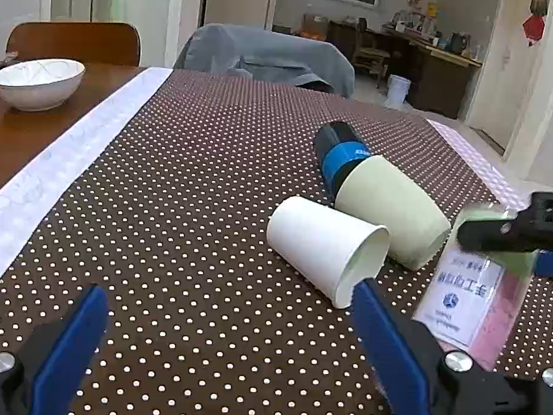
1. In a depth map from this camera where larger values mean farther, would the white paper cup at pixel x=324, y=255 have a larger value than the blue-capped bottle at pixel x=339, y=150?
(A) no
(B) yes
(A) no
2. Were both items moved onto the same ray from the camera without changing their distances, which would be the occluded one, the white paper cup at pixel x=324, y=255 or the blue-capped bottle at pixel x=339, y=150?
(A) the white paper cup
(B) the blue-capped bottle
(B) the blue-capped bottle
